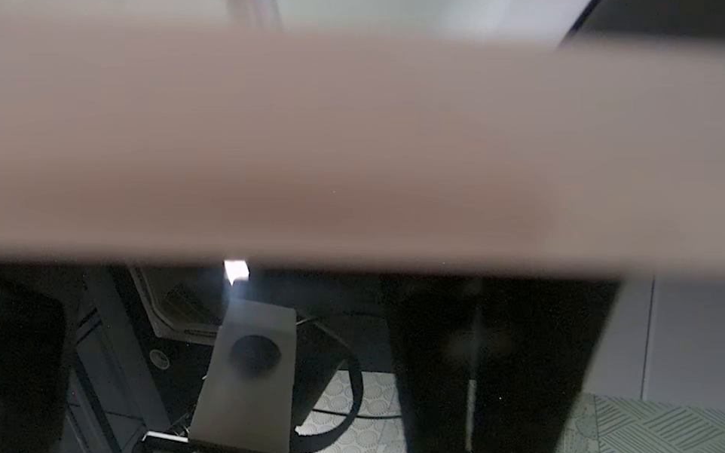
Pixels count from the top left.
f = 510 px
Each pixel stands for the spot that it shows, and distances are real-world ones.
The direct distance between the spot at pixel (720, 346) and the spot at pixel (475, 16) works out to 12.1 cm.
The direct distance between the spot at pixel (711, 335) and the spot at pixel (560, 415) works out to 13.3 cm.
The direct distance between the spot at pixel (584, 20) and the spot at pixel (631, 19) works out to 2.1 cm.
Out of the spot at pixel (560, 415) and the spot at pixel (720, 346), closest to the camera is the spot at pixel (560, 415).
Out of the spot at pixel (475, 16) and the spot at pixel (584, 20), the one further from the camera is the spot at pixel (584, 20).
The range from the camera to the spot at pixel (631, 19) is 16.3 cm.
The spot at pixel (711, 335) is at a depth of 18.2 cm.
